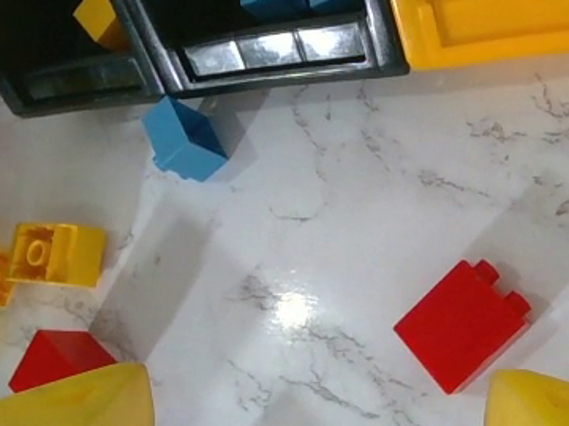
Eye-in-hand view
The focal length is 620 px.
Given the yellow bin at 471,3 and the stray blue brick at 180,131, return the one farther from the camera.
the stray blue brick
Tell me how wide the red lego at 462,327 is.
3.8 centimetres
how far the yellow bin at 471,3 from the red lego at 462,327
11.6 centimetres
